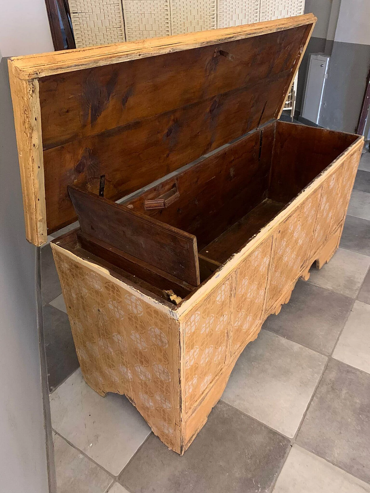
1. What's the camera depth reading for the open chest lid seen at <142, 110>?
Its depth is about 6.7 feet.
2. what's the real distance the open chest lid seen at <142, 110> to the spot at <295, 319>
They're about 4.7 feet apart.
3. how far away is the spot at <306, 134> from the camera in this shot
Maybe 10.0 feet.
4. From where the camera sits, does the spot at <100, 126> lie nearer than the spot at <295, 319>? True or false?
True
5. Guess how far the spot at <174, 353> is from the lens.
It's about 5.8 feet away.
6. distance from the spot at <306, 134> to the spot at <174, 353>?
Straight line: 6.0 feet.
